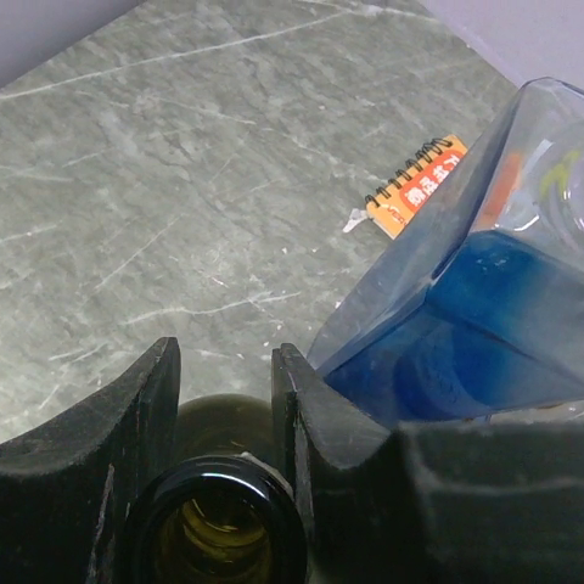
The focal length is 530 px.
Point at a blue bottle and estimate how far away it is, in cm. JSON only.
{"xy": [542, 297], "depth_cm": 12.2}
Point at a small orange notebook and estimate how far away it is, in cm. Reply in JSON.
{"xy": [399, 197], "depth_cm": 41.6}
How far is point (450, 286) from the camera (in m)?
0.132
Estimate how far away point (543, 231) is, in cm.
11.4
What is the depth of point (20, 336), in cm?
37.4
